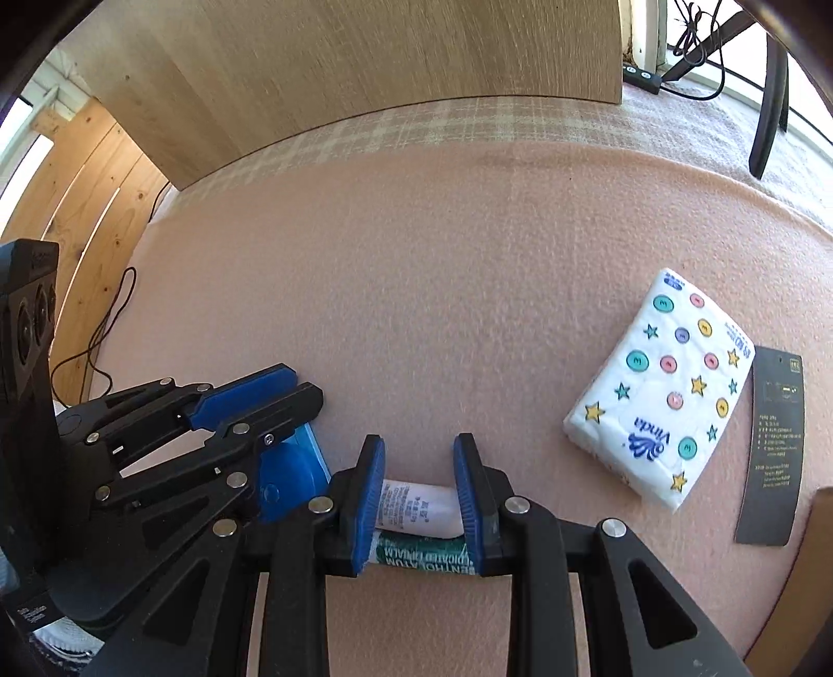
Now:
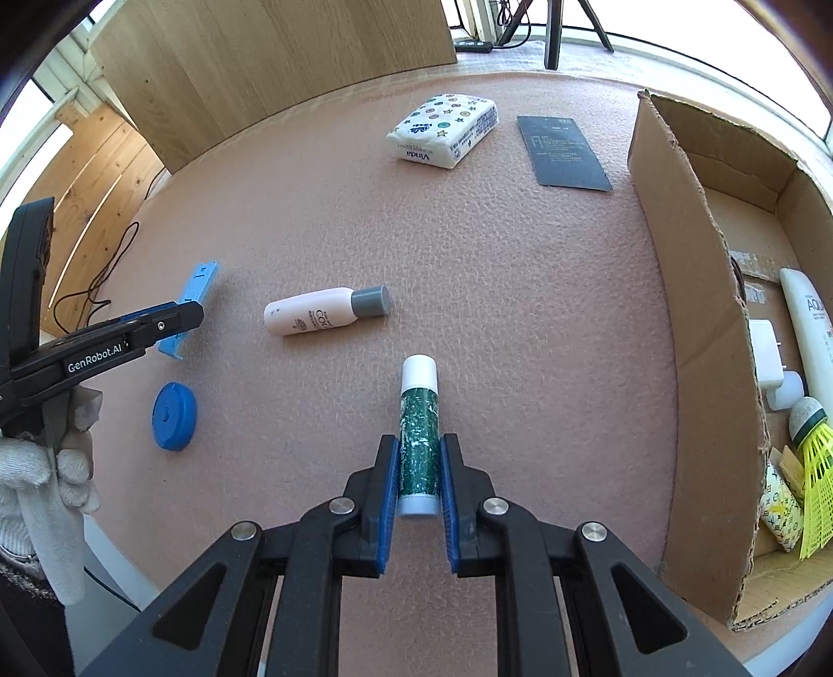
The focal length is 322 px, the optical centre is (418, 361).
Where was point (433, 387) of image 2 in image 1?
out of view
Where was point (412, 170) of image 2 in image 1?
[590, 468]
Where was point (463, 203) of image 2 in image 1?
hidden
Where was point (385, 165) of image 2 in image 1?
[542, 429]
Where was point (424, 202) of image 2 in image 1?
hidden
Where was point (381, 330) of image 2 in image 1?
out of view
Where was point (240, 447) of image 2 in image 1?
out of view
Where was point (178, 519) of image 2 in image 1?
out of view
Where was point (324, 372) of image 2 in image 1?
out of view
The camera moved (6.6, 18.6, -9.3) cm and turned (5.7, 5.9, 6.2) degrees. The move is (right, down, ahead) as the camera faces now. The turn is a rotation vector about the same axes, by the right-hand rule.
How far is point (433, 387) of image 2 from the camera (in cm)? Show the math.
Same point in image 1: out of view, so can't triangulate
Estimated depth ≈ 13.5 cm
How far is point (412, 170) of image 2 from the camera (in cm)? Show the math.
Same point in image 1: (590, 468)
Lens distortion: too large to triangulate
Estimated depth ≈ 20.4 cm
